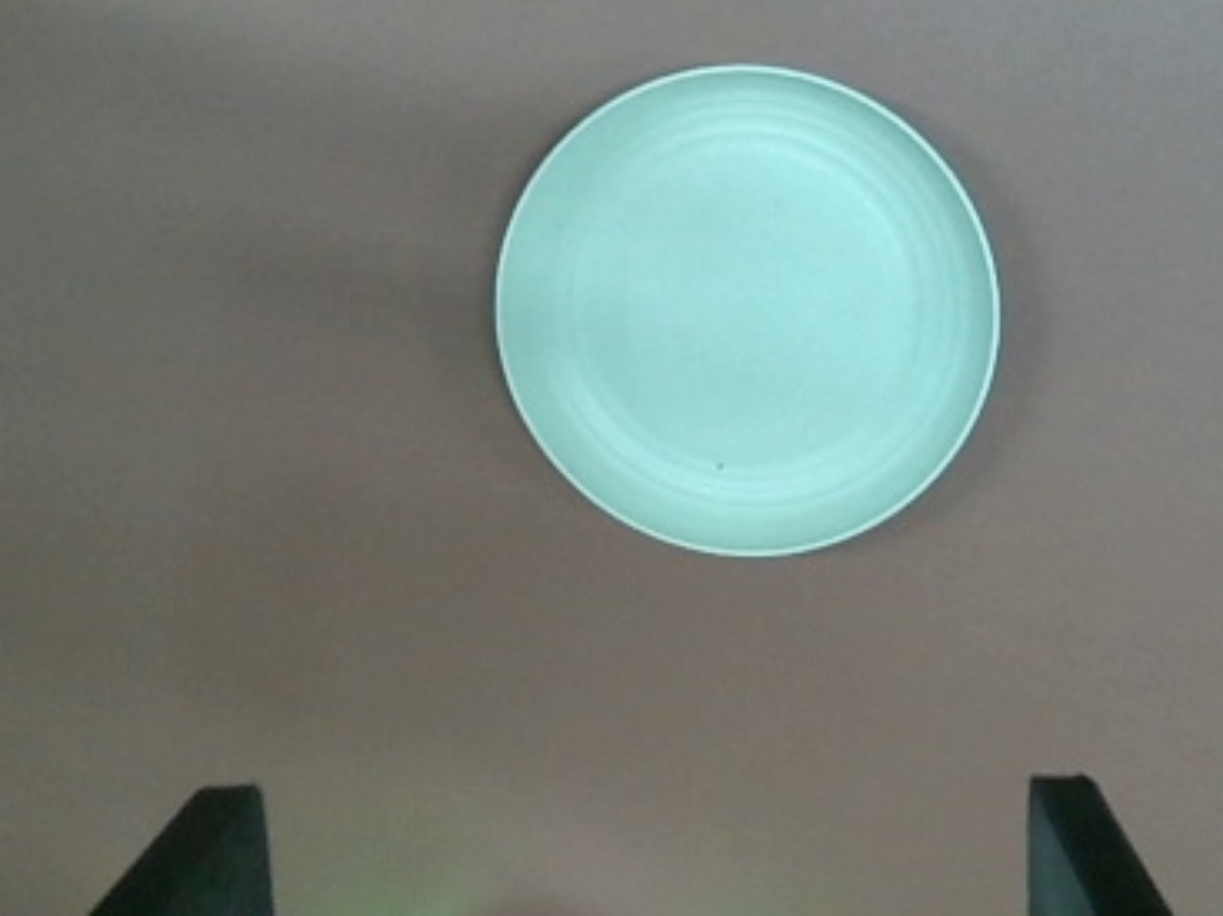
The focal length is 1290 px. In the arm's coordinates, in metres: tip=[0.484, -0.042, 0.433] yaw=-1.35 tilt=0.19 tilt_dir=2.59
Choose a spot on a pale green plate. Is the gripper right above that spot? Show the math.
Pale green plate: at (744, 271)
Where the gripper would land: (826, 231)
Gap right in the picture ≈ -0.036 m
Gap up in the picture ≈ -0.019 m
Picture right, in the arm's axes = (cos(yaw), sin(yaw)) = (cos(-1.35), sin(-1.35)) = (0.219, -0.976)
Picture up, in the arm's axes = (-sin(yaw), cos(yaw)) = (0.976, 0.219)
Move = gap right × picture right + gap up × picture up = -0.036 × (0.219, -0.976) + (-0.019) × (0.976, 0.219) = (-0.026, 0.031) m
New position = tip + move = (0.484, -0.042) + (-0.026, 0.031) = (0.458, -0.011) m
Distance to move = √((-0.026)² + 0.031²) = 0.040 m
Lined up (within 0.02 m)? 0.040 ≥ 0.02, so no
